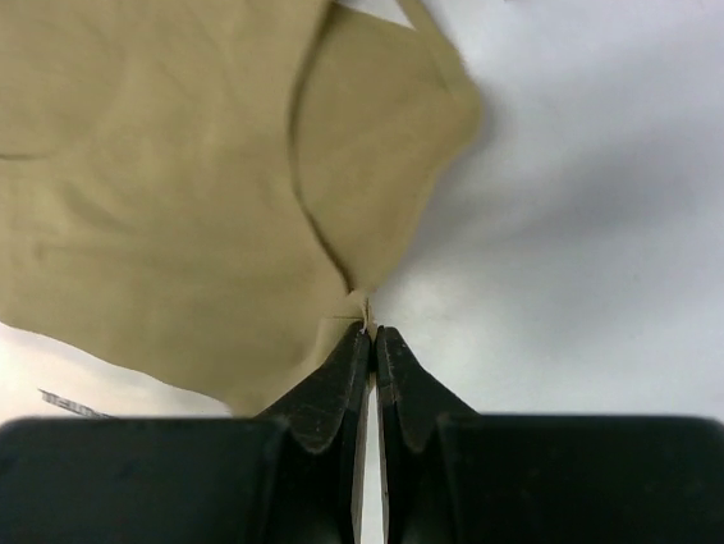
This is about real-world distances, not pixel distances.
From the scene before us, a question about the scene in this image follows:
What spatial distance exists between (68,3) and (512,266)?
21.7cm

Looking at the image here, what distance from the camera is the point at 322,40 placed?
19.6cm

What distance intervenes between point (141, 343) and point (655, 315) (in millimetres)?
240

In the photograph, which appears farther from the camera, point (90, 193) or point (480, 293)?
point (90, 193)

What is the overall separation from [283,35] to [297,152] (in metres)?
0.046

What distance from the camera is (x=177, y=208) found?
0.766 feet

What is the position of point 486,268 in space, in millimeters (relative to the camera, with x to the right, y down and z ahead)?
(52, -2, 210)

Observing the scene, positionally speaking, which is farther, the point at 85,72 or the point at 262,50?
the point at 85,72

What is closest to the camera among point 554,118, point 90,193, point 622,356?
point 554,118

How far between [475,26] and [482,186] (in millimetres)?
59

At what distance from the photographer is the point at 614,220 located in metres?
0.194

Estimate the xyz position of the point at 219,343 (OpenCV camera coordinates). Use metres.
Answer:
(-0.069, 0.035, 0.247)

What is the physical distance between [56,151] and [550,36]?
223mm

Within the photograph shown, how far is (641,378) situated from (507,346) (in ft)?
0.191

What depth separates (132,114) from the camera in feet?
0.739

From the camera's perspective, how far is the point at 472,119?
0.631 ft

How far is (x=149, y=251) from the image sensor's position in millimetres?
243

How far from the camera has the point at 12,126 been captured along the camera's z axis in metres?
0.238

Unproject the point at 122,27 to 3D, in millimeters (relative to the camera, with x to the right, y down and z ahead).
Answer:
(-101, -103, 212)

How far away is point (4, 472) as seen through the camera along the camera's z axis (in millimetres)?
32

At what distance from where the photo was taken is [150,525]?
30mm

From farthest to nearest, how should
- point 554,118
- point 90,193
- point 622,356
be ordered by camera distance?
point 90,193
point 622,356
point 554,118

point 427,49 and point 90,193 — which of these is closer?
point 427,49
